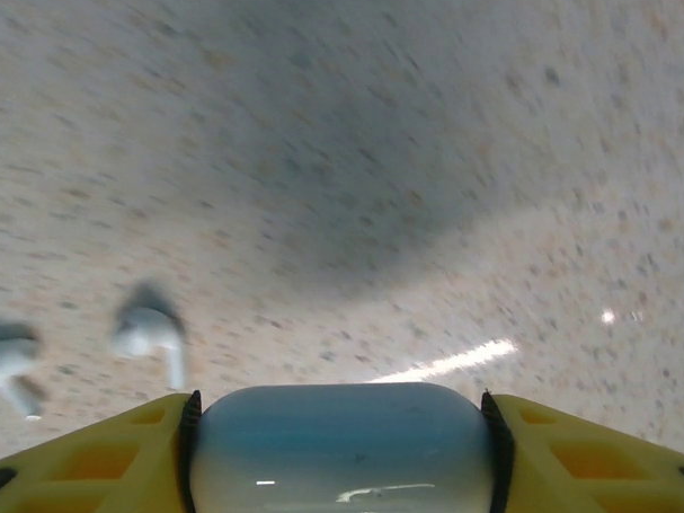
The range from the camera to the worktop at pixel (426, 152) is 13.3 cm.
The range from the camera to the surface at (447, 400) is 8.4 cm.
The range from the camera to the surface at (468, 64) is 12.6 cm.
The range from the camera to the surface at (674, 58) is 12.3 cm.
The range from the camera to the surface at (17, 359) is 15.0 cm.
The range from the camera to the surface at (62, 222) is 14.5 cm.
